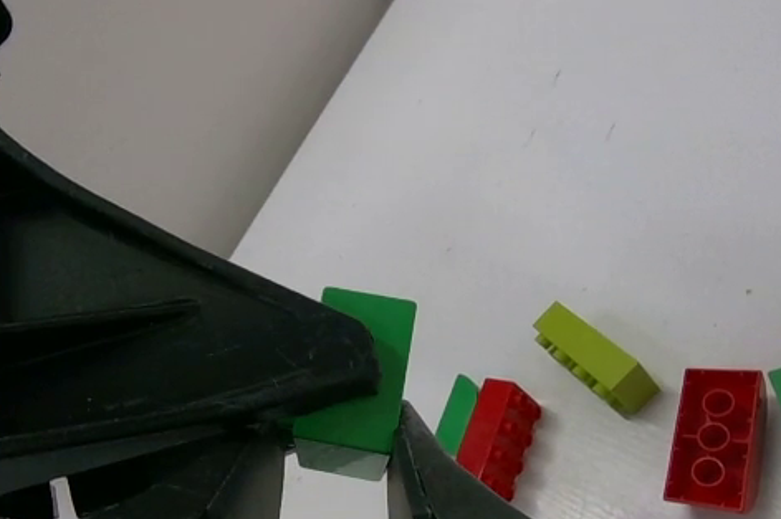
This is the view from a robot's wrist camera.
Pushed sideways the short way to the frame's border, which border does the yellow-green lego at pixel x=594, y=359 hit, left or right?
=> Right.
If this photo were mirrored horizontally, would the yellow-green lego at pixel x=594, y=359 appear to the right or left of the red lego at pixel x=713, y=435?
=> Right.
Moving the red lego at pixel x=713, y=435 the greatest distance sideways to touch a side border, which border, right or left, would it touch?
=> Left.
